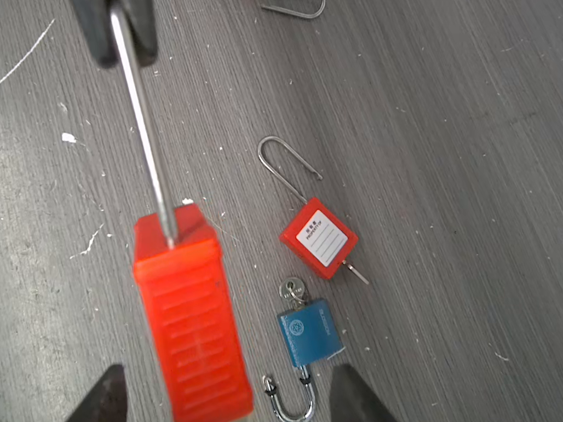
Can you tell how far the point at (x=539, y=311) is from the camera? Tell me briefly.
13.7 in or so.
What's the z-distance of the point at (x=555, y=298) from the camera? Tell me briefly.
Around 14.0 in.
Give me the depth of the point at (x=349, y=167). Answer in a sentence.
The point at (x=349, y=167) sits about 12.6 in away.
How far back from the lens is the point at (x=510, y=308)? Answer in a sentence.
It's roughly 13.5 in from the lens.
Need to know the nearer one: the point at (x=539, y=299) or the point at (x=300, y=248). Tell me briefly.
The point at (x=300, y=248), it seems.
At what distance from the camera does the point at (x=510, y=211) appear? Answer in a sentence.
Its depth is about 14.0 in.
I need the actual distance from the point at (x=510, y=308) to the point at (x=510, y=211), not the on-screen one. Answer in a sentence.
I get 3.0 in.
